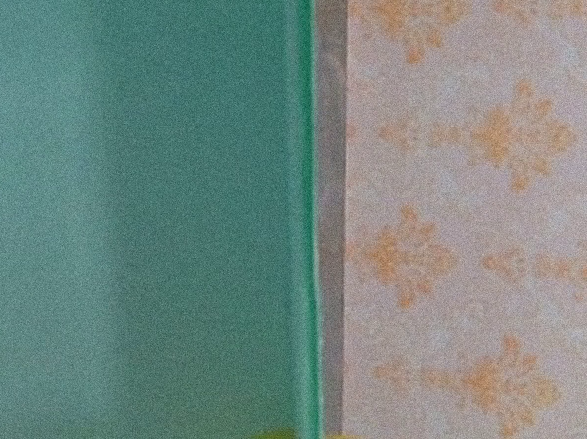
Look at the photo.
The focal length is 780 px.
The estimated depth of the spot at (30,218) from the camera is fifteen centimetres.
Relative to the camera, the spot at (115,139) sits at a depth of fifteen centimetres.
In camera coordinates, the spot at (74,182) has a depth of fifteen centimetres.
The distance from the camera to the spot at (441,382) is forty-six centimetres.
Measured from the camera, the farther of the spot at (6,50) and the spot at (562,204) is the spot at (562,204).
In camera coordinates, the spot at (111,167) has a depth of fifteen centimetres.
